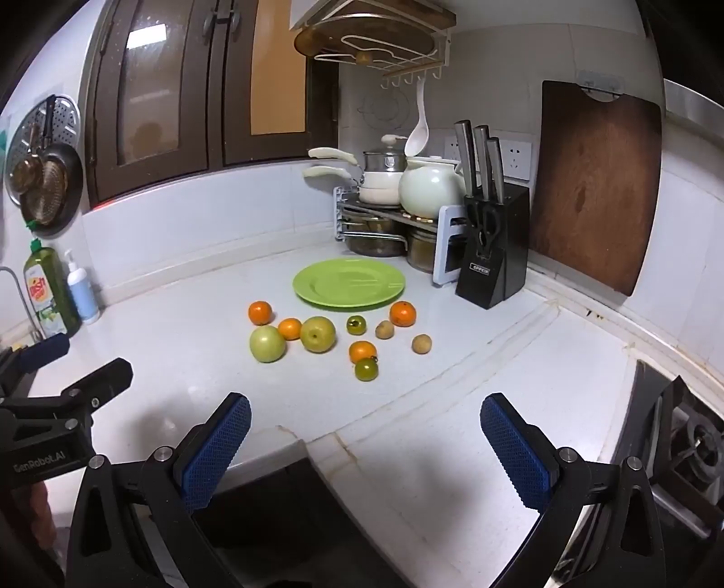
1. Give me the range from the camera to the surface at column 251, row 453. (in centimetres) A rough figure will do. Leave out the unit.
24
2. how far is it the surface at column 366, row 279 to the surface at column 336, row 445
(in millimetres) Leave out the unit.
381
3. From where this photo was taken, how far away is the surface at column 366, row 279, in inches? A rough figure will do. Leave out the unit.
23
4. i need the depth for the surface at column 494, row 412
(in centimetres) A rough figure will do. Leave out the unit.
9
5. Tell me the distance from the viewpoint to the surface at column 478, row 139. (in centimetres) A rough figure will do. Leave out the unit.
34
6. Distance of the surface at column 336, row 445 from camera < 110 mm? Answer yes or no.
No.
